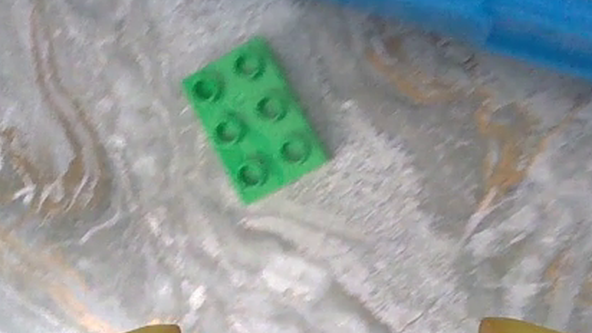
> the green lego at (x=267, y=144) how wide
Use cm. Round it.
3
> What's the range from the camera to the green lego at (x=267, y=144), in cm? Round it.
18
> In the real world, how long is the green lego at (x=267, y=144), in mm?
48
